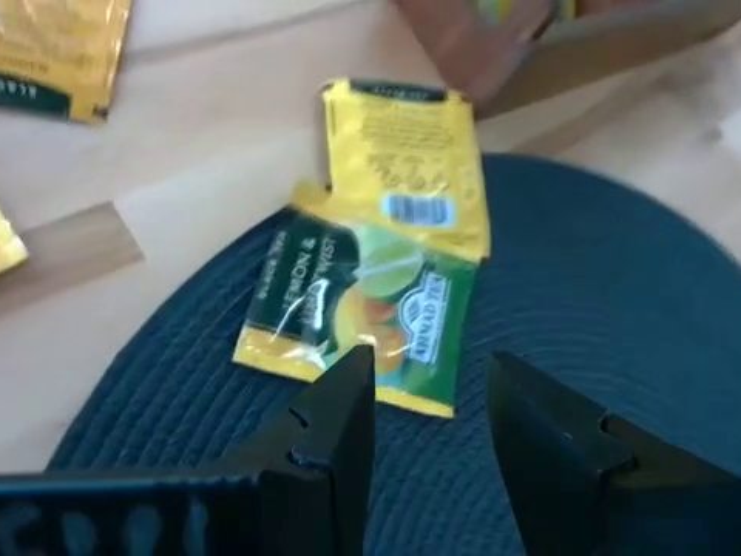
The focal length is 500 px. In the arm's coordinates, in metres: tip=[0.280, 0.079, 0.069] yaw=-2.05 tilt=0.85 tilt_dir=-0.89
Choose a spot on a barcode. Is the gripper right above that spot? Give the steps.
Barcode: at (419, 210)
Spot straight below the gripper: (342, 413)
Error right in the picture: about 0.024 m
Error up in the picture: about 0.076 m
Picture right, in the arm's axes = (cos(yaw), sin(yaw)) = (cos(-2.05), sin(-2.05)) = (-0.461, -0.887)
Picture up, in the arm's axes = (-sin(yaw), cos(yaw)) = (0.887, -0.461)
Move = error right * picture right + error up * picture up = 0.024 * (-0.461, -0.887) + 0.076 * (0.887, -0.461) = (0.056, -0.056) m
Target = tip + move = (0.280, 0.079) + (0.056, -0.056) = (0.336, 0.023) m
Length of the move = sqrt(0.056^2 + (-0.056)^2) = 0.079 m
Lined up (within 0.02 m)? 0.079 >= 0.02, so no
